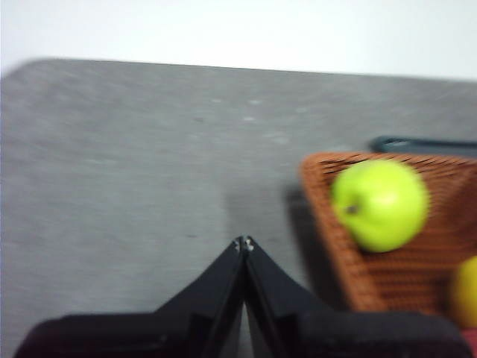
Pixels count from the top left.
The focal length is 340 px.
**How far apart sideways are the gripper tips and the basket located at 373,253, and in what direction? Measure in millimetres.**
109 millimetres right

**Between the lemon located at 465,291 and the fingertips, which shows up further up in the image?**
the fingertips

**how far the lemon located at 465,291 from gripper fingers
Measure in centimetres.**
17.8 centimetres

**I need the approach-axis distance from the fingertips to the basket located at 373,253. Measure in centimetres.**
13.0 centimetres

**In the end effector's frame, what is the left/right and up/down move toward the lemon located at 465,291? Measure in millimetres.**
146 millimetres right and 75 millimetres down

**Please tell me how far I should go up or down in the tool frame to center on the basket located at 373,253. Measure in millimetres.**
86 millimetres down

